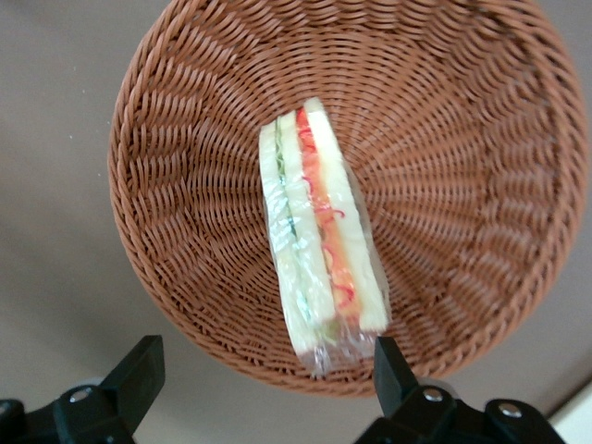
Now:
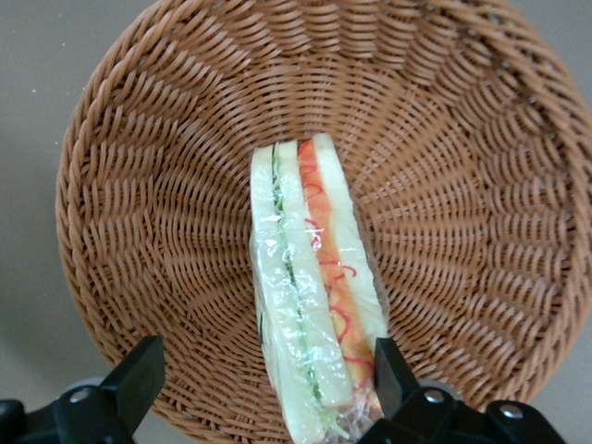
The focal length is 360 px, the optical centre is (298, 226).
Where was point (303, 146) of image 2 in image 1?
[299, 114]
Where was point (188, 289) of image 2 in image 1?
[238, 266]
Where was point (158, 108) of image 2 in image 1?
[173, 118]
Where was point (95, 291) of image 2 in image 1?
[164, 283]
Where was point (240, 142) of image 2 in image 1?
[246, 127]
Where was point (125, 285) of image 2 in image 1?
[186, 273]
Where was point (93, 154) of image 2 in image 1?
[133, 170]
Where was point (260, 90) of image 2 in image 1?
[251, 77]
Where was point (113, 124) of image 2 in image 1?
[141, 141]
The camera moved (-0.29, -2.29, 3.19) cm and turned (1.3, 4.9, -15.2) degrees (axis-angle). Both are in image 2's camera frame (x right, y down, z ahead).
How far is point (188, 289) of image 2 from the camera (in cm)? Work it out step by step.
Same point in image 1: (238, 266)
Lens distortion: small
With the camera's turn undone = (238, 266) rotated by (-1.3, -4.9, 15.2) degrees = (196, 253)
Parallax in y = 253 − 289 = -36 px
Pixels from centre = 253 − 226 = 27 px
Depth = (focal length × move down − pixels from centre × move ahead) / parallax = (360 × (-2.29) − 27 × 3.19) / (-36) = (-824.4 − 86.13) / (-36) = -910.53 / (-36) = 25.3 cm
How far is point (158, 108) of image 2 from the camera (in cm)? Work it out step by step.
Same point in image 1: (173, 118)
Lens distortion: small
With the camera's turn undone = (173, 118) rotated by (-1.3, -4.9, 15.2) degrees = (172, 90)
Parallax in y = 90 − 108 = -18 px
Pixels from centre = 90 − 226 = -136 px
Depth = (focal length × move down − pixels from centre × move ahead) / parallax = (360 × (-2.29) − (-136) × 3.19) / (-18) = (-824.4 − (-433.84)) / (-18) = -390.56 / (-18) = 21.7 cm
